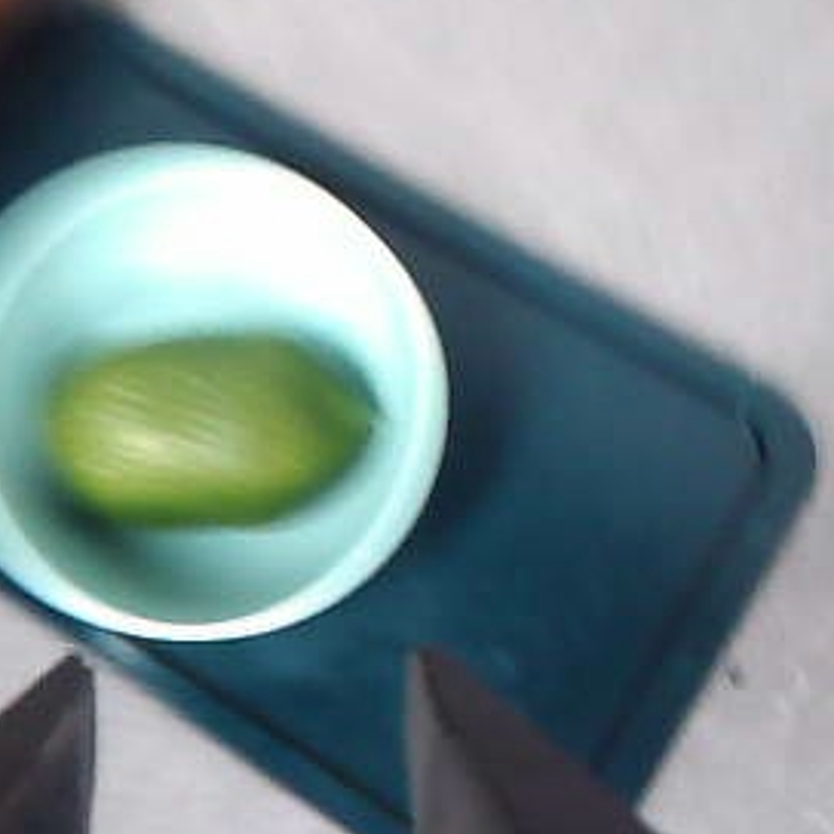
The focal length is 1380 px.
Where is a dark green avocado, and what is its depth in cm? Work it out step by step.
Position in the image: (213, 427)
Edges: (44, 439), (371, 424)
Size in the image = √((371 - 44)² + (439 - 424)²) = 327 px
Physical size ≈ 8.3 cm
Distance = focal length × physical size / size in the image = 1380 × 8.3 / 327 = 35.0 cm
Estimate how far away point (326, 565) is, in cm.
33.2
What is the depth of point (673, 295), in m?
0.396
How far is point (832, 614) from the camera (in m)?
0.369
